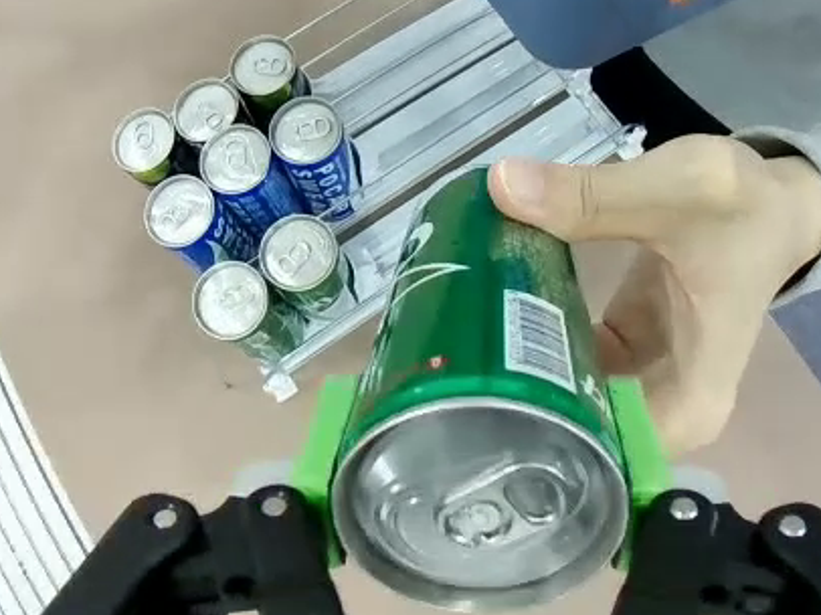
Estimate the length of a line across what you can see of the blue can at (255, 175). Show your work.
Real span ~ 4.6 cm
Opposite edges: (219, 198), (276, 163)
Span in the image = sqrt((276 - 219)**2 + (198 - 163)**2) = 67 px
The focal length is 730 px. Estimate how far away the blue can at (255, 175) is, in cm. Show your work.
Depth = focal length * real span / span in the image = 730 * 4.6 / 67 = 50.1 cm
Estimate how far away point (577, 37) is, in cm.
34.5
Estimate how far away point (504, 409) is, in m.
0.104
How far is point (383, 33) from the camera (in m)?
0.679
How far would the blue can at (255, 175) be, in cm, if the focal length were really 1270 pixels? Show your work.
Depth = focal length * real span / span in the image = 1270 * 4.6 / 67 = 87.2 cm
